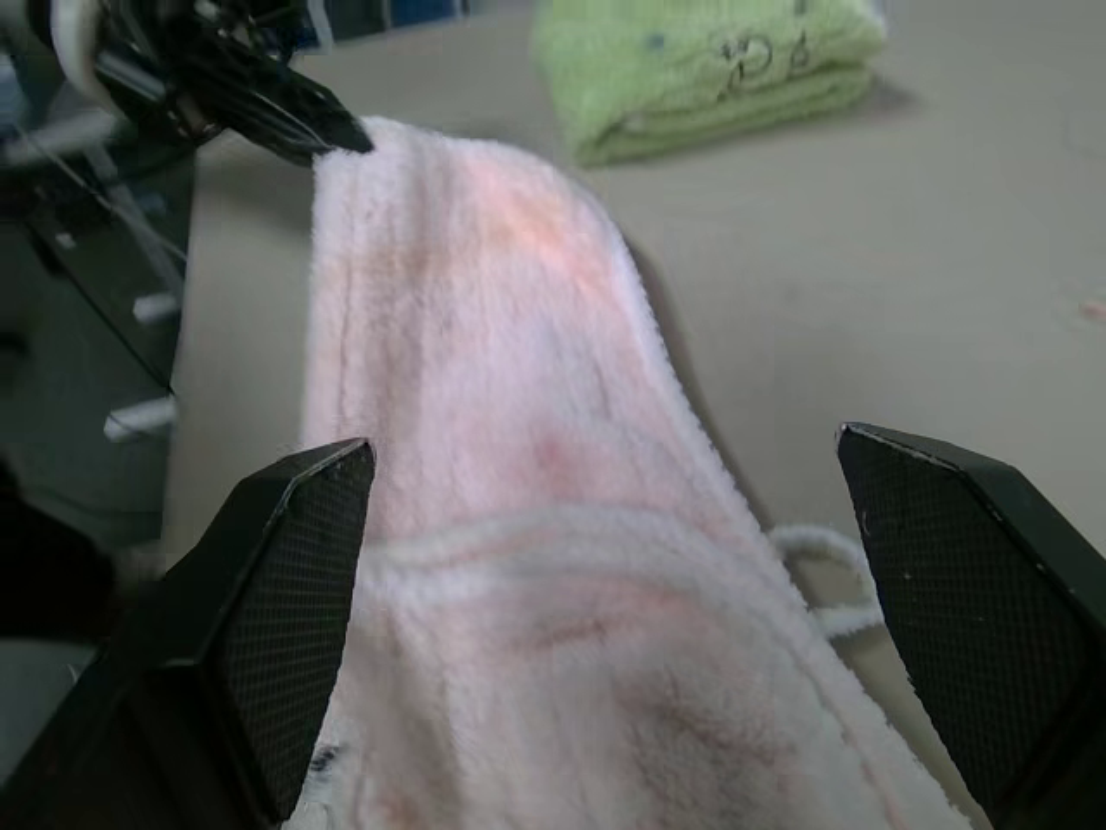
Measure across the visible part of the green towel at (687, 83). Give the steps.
True size ~ 16.7 cm
Opposite edges: (548, 83), (868, 83)
Size in pixels = 868 - 548 = 320 px
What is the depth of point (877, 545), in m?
0.092
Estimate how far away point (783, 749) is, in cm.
13.0
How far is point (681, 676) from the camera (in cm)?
14.1
